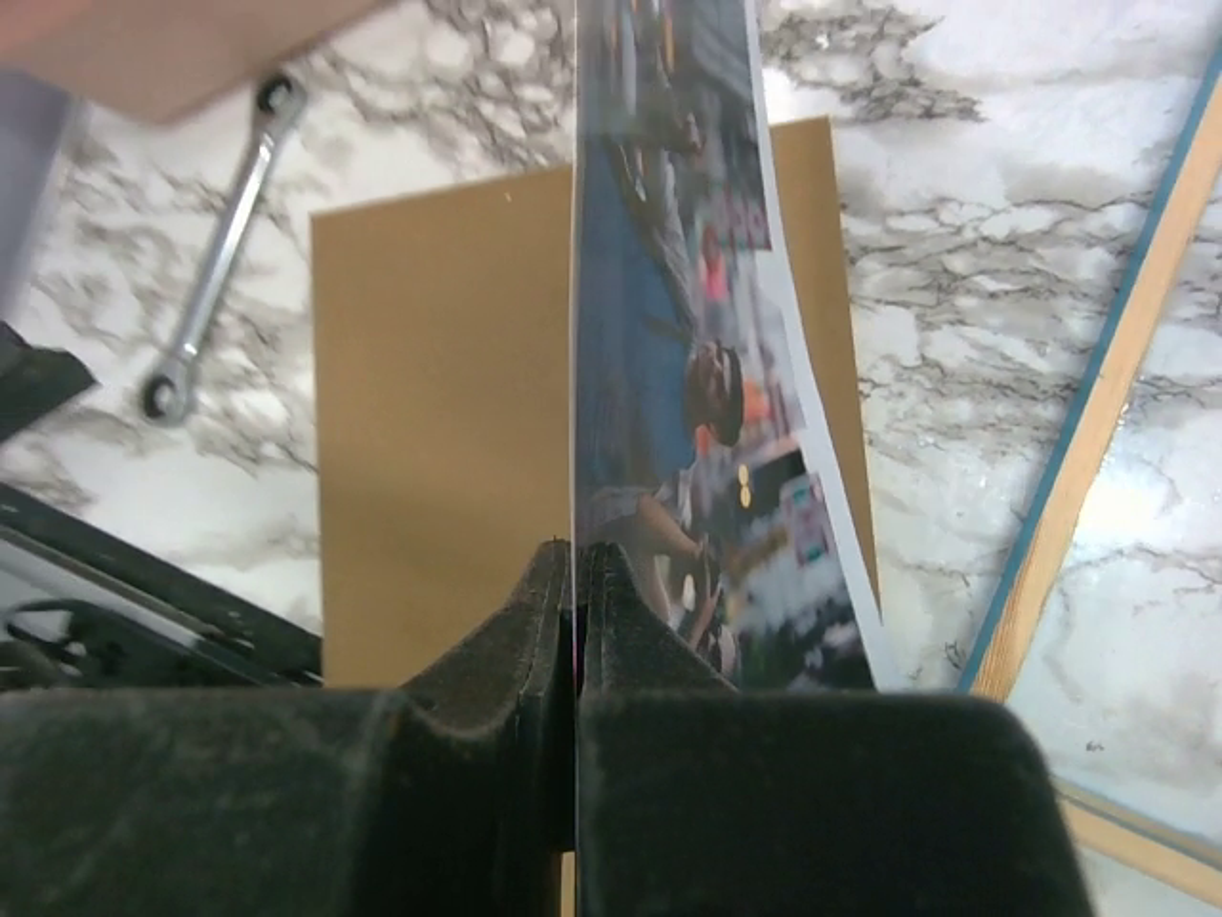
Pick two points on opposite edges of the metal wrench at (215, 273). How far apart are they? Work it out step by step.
Actual size: about 22.8 cm
Edge pixels: (157, 422), (291, 79)
Size in pixels = sqrt((291 - 157)^2 + (422 - 79)^2) = 368 px
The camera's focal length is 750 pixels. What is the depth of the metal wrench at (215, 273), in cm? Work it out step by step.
Depth = focal length * actual size / size in pixels = 750 * 22.8 / 368 = 46.5 cm
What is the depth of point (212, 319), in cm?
46.5
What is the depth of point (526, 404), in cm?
41.0
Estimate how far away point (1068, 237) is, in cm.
35.5
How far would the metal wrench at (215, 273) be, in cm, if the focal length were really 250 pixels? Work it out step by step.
Depth = focal length * actual size / size in pixels = 250 * 22.8 / 368 = 15.5 cm
